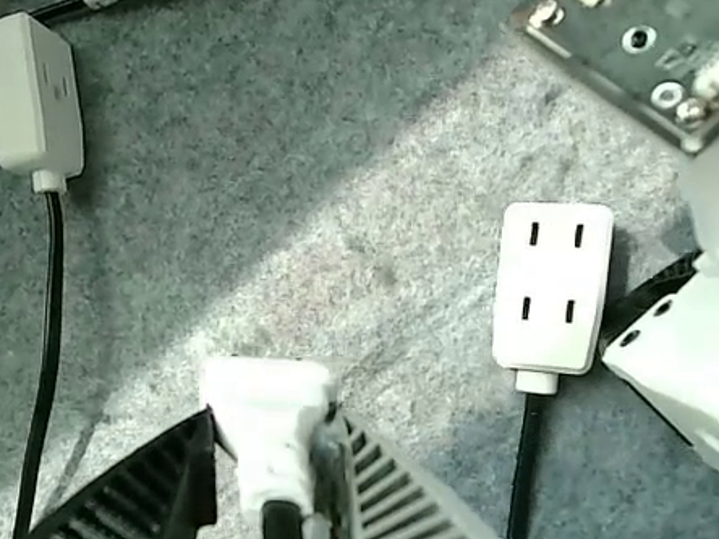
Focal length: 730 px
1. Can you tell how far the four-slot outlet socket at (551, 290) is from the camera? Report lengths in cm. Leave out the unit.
22.2
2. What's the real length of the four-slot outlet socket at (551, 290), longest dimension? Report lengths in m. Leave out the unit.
0.052
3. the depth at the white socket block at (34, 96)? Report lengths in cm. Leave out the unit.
23.2
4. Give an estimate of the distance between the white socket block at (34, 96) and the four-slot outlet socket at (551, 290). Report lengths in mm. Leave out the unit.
171
